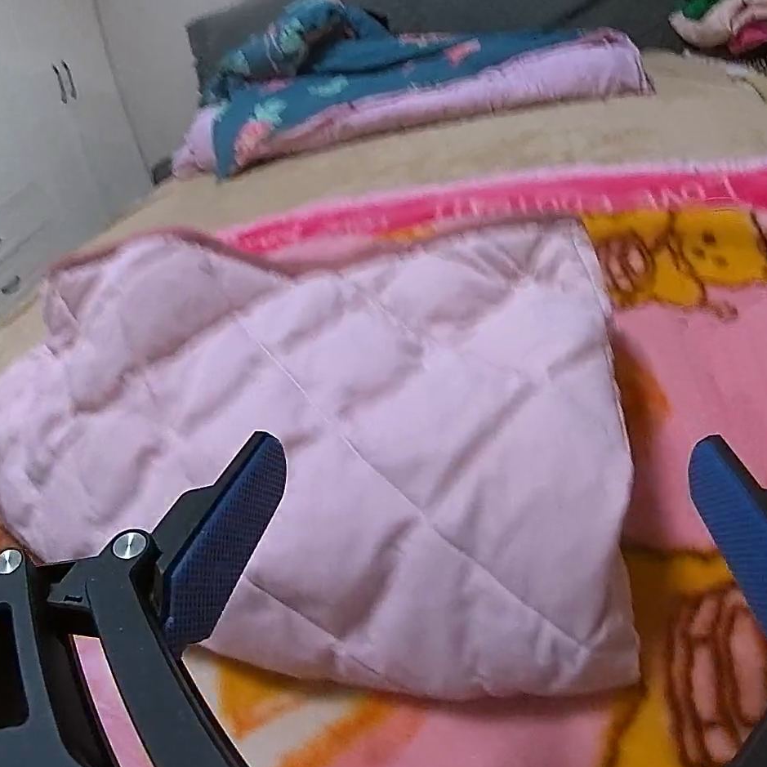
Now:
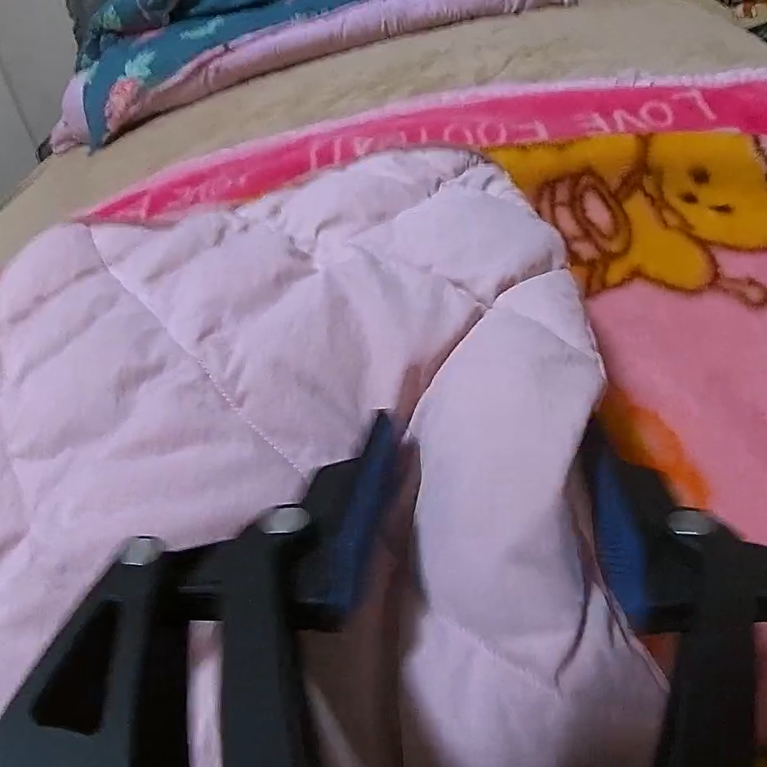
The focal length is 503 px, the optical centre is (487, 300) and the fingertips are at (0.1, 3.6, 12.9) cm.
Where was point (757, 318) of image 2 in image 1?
[725, 327]
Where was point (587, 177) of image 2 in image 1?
[632, 238]
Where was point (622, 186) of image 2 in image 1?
[655, 244]
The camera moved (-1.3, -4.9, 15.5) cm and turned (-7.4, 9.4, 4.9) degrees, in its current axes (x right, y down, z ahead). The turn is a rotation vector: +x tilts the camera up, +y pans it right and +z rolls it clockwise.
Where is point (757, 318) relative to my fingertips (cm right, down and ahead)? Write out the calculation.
Match in image 1: (725, 327)
Lens distortion: large, but it has little effect on this depth
Corrected for the turn = (725, 327) rotated by (7.4, -9.4, -4.9) degrees = (630, 246)
Shift in x = 630 - 757 = -127 px
Pixels from centre = 630 - 487 = 143 px
Depth = (focal length * move right - pixels from centre * move ahead) / shift = (503 * (-1.3) - 143 * 15.5) / (-127) = (-653.9 - 2216.5) / (-127) = -2870.4 / (-127) = 22.6 cm
Right of the camera ~ 13.5 cm
Down from the camera ~ 0.9 cm
Offset = (right, down, depth) - fingertips = (13.5, 0.9, 22.6) - (0.1, 3.6, 12.9) = (13.4, -2.7, 9.7) cm
Between the fingers? no
